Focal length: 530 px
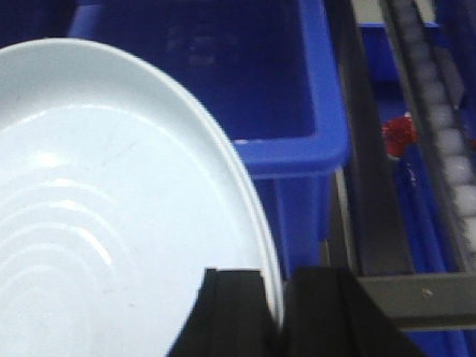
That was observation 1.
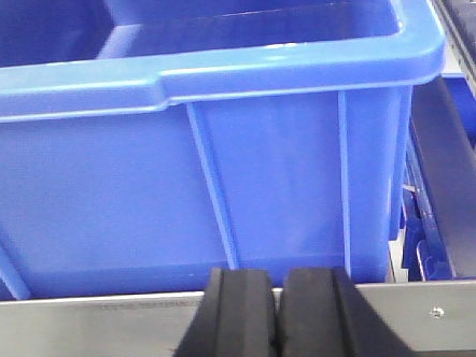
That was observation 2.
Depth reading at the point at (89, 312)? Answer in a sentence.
The point at (89, 312) sits about 34 centimeters away.

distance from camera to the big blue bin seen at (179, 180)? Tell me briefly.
Somewhere near 27 centimeters.

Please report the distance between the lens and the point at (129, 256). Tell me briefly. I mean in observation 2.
31 centimeters or so.

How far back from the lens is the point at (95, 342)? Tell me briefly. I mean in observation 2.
Looks like 35 centimeters.

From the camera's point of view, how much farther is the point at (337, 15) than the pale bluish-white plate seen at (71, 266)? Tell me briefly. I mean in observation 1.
Around 49 centimeters deeper.

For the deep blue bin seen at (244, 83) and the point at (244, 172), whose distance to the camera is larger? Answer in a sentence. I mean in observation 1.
It would be the deep blue bin seen at (244, 83).

